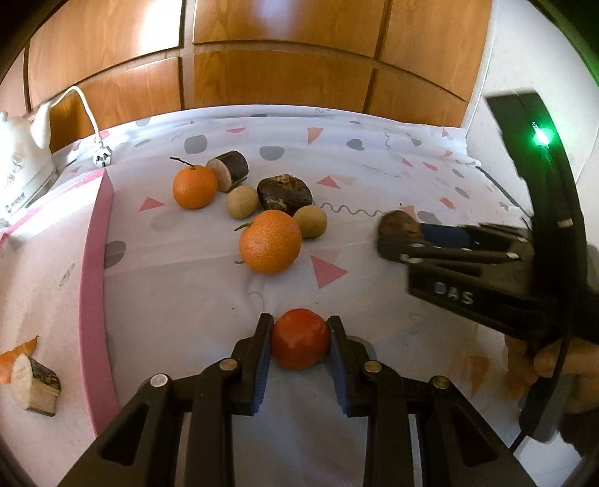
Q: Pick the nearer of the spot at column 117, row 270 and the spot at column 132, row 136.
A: Weighing the spot at column 117, row 270 against the spot at column 132, row 136 for camera distance, the nearer is the spot at column 117, row 270.
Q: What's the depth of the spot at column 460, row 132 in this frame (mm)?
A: The spot at column 460, row 132 has a depth from the camera of 427 mm.
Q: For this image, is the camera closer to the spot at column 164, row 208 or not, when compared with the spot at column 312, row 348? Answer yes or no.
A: no
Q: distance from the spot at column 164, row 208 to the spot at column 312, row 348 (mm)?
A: The segment joining the spot at column 164, row 208 and the spot at column 312, row 348 has a length of 170 mm.
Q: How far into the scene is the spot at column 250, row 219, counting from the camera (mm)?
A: In this image, the depth of the spot at column 250, row 219 is roughly 179 mm.
